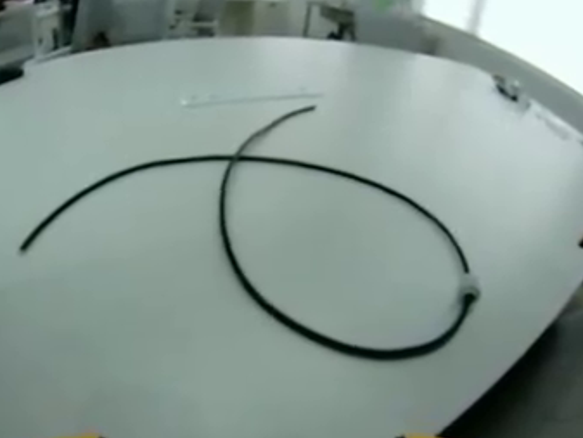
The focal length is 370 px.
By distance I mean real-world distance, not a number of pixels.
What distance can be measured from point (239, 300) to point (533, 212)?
52.5 centimetres

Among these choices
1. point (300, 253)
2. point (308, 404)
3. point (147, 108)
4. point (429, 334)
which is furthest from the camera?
point (147, 108)

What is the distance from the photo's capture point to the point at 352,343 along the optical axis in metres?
0.271

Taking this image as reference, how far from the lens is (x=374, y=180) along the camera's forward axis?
0.478 metres

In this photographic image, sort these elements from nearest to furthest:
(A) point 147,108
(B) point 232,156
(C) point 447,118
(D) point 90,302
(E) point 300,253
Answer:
1. (D) point 90,302
2. (E) point 300,253
3. (B) point 232,156
4. (A) point 147,108
5. (C) point 447,118

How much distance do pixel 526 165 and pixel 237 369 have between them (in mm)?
780

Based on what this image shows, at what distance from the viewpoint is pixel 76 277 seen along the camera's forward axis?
271mm

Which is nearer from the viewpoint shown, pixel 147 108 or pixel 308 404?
pixel 308 404

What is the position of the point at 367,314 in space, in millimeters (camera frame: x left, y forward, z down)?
(-65, 296, 78)

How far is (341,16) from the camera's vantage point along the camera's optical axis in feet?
9.259

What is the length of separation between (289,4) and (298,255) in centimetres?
382.9

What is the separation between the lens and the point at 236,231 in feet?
1.149

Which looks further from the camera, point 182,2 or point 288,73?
point 182,2

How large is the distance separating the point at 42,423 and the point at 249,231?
0.249 meters

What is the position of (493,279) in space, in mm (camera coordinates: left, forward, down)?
(-230, 366, 59)

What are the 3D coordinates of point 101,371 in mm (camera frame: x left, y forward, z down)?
(130, 211, 102)

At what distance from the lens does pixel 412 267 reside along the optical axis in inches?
13.98

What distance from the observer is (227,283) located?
297mm

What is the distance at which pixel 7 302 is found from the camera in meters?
0.235

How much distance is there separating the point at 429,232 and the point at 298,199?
158mm

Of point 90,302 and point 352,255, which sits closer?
point 90,302

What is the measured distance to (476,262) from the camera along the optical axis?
15.12 inches

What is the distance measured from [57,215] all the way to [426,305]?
378 mm
